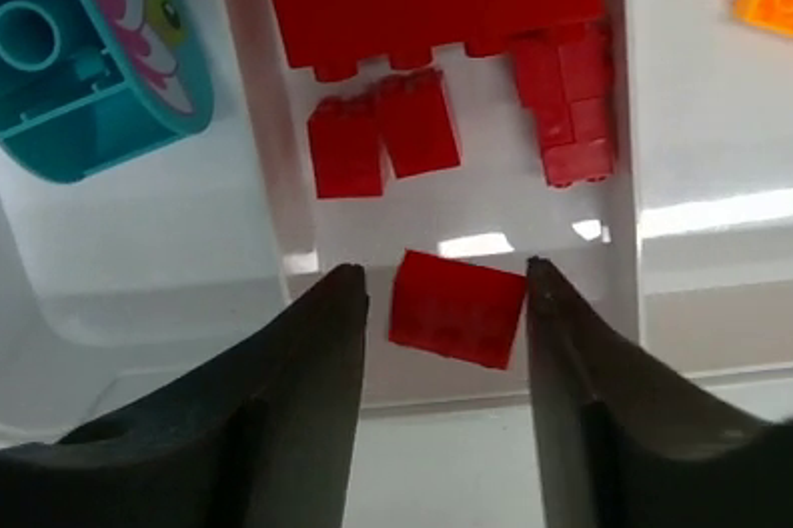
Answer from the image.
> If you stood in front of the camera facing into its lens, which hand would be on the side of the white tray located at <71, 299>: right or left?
Right.
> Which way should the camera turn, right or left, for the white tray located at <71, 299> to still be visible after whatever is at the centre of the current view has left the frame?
Left.
